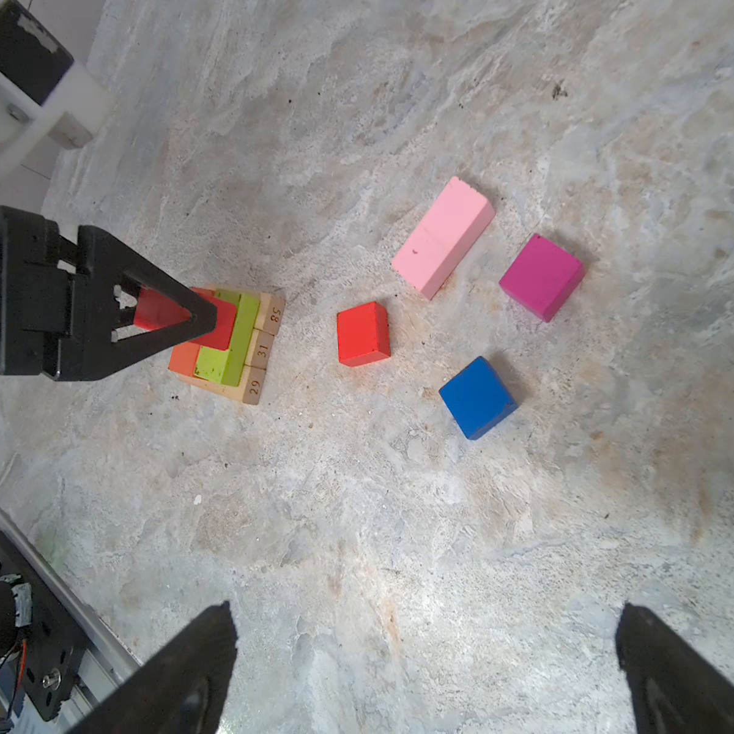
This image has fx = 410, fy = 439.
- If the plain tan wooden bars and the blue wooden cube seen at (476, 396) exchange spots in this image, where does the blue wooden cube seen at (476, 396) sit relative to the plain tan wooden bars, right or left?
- Left.
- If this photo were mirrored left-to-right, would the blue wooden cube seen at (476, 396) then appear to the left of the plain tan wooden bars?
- Yes.
